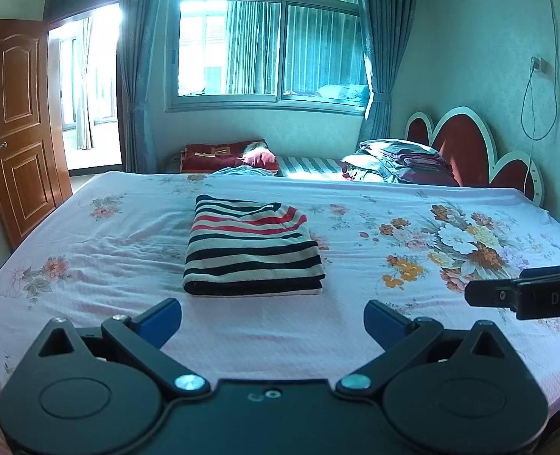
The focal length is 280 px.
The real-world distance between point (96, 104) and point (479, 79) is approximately four hundred twenty-eight centimetres.
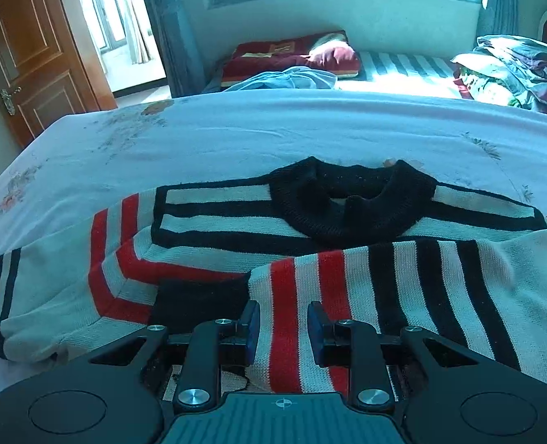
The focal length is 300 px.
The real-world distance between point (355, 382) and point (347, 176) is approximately twenty-five centimetres.
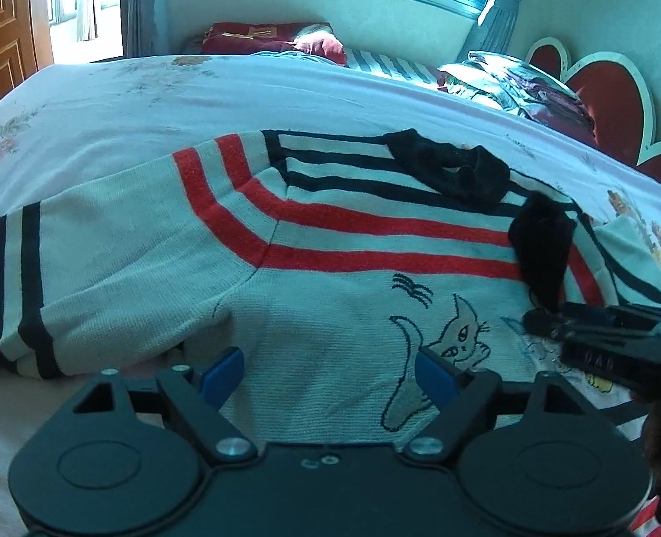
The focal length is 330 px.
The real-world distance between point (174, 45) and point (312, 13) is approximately seventy-six centimetres.
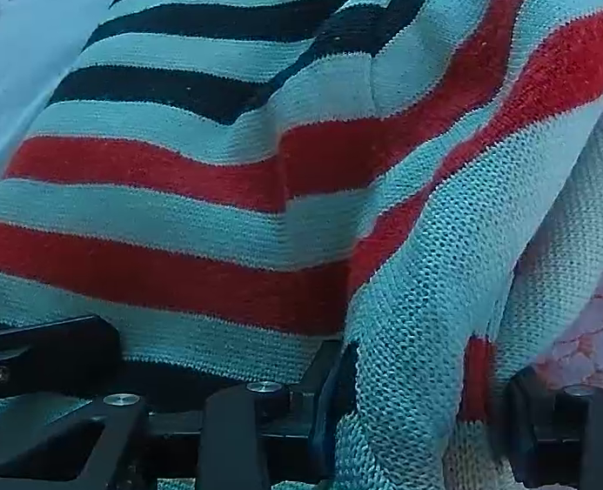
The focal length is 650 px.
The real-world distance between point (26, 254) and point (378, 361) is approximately fifteen centimetres.
